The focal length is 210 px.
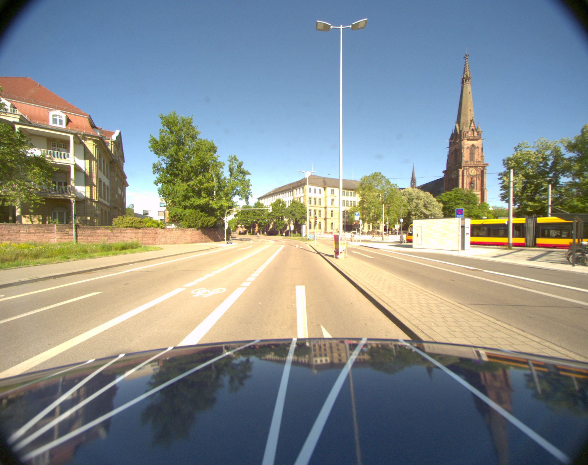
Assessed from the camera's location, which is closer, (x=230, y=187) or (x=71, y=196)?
(x=71, y=196)

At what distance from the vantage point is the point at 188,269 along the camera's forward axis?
34.1ft

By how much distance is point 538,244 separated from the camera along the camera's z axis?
21.0m

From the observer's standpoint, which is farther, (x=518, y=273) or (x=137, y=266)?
(x=137, y=266)

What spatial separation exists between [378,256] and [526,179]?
52112 millimetres

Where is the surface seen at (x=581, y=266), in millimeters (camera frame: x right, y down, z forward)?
(13556, 1498, 9792)

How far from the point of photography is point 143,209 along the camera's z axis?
75.0 m

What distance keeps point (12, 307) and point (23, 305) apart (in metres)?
0.17

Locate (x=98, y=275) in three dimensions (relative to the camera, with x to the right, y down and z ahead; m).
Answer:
(-8.80, 1.80, 9.22)

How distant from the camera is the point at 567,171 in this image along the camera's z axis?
38.8 meters

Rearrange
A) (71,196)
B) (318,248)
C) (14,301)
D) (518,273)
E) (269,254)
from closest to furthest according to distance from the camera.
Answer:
(14,301) → (518,273) → (269,254) → (318,248) → (71,196)

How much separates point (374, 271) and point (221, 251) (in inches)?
636

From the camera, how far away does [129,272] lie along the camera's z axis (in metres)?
9.64

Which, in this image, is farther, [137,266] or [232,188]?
[232,188]

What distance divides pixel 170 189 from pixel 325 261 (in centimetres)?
3394

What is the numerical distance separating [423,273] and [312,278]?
15.3ft

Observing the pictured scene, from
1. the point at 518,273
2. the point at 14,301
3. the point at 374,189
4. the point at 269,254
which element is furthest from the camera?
the point at 374,189

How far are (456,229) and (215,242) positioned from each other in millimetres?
32205

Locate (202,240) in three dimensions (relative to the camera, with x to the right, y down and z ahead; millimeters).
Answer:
(-14502, 813, 32473)

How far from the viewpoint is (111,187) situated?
39419 mm

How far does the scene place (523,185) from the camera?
44945 millimetres

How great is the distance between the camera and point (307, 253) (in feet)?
53.3

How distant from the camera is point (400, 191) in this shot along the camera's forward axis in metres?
68.3
